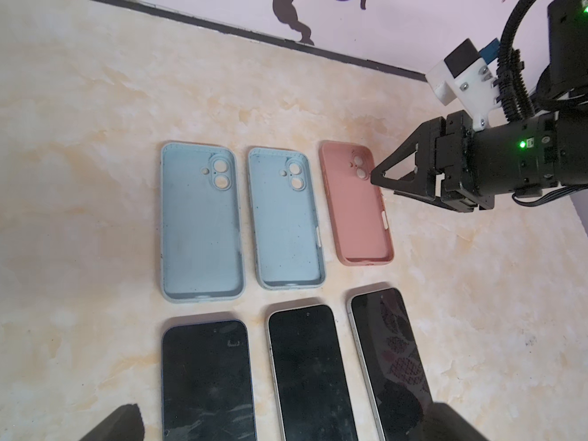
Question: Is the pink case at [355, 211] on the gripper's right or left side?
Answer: right

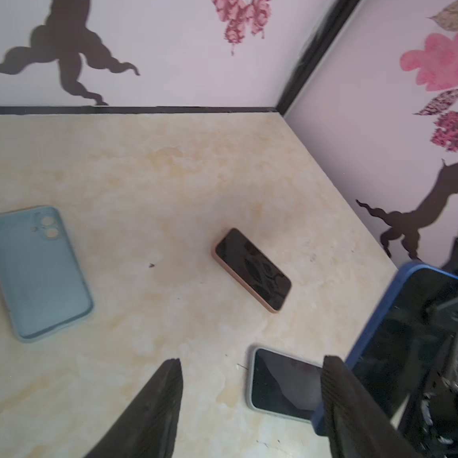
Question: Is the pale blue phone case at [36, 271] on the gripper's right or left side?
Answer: left

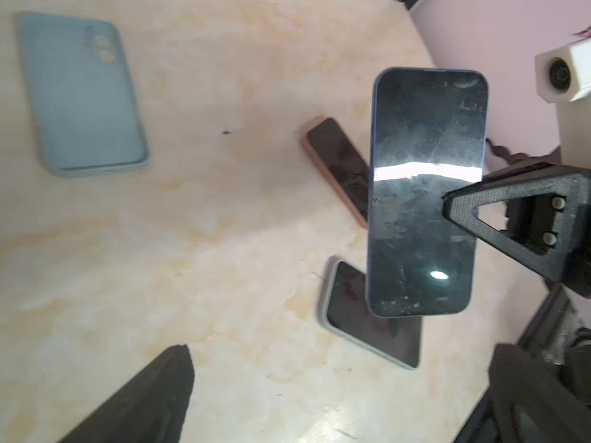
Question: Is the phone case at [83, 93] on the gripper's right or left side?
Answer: left

